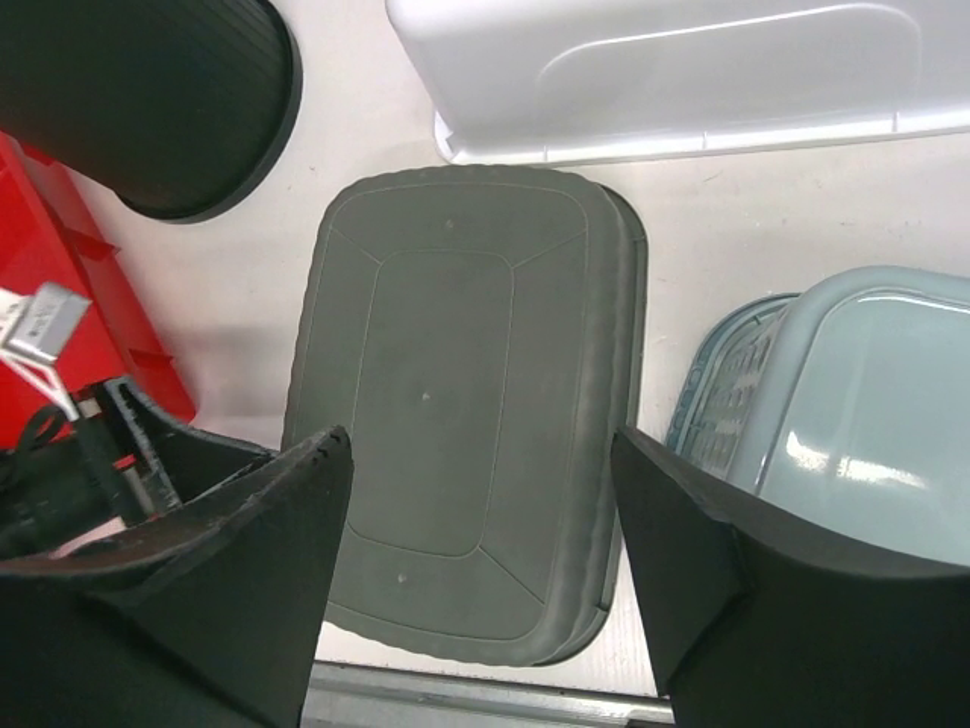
Along the viewing direction, how far away is the grey container at (470, 342) in cm? Tell me briefly. About 38.3 centimeters from the camera.
Where is the grey container at (470, 342) left-right relative to the gripper fingers, and how far in cm? Tell me briefly. 1.0 centimeters to the left, approximately.
